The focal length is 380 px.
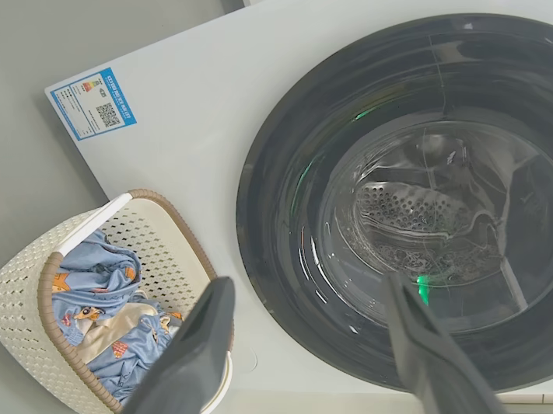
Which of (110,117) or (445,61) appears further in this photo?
(110,117)

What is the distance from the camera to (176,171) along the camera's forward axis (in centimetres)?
49.8

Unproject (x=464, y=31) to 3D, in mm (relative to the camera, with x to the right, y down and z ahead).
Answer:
(159, -148, 318)

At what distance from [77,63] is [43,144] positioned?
15.0cm

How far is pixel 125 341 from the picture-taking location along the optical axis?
0.48 metres

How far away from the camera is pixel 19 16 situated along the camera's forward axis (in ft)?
1.69

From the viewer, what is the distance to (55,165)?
1.713 ft

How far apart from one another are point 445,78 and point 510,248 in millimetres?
242

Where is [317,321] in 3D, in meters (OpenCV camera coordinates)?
(0.059, 0.162, 0.519)

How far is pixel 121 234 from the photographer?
53.0 cm

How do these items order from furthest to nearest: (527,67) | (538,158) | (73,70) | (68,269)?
1. (73,70)
2. (68,269)
3. (538,158)
4. (527,67)

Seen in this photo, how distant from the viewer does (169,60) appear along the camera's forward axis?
1.421ft

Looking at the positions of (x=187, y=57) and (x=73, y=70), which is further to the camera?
(x=73, y=70)

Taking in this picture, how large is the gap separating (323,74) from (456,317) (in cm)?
36.5

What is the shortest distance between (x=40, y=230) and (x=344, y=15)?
1.410 ft

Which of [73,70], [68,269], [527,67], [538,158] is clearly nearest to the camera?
[527,67]

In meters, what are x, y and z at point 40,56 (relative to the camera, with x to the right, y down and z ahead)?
(-0.312, -0.200, 0.533)

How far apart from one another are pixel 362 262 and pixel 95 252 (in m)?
0.35

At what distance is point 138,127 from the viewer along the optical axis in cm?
48.1

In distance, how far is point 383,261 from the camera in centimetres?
53.7

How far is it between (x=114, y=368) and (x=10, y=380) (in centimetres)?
10.8

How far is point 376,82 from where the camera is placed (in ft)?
1.20
